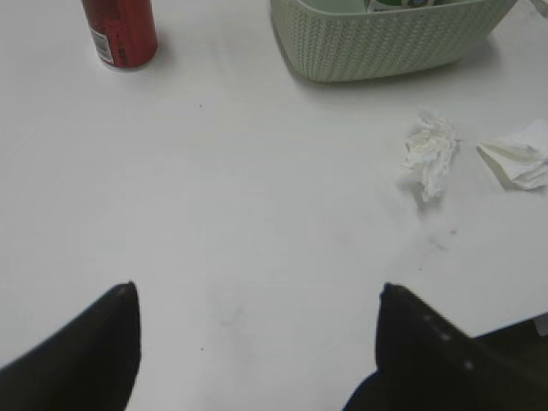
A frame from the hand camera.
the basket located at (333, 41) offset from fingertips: Right 6.4 cm / up 5.1 cm / forward 28.9 cm
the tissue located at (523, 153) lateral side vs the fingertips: Right
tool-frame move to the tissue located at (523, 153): Right 22.6 cm / down 3.8 cm / forward 28.0 cm
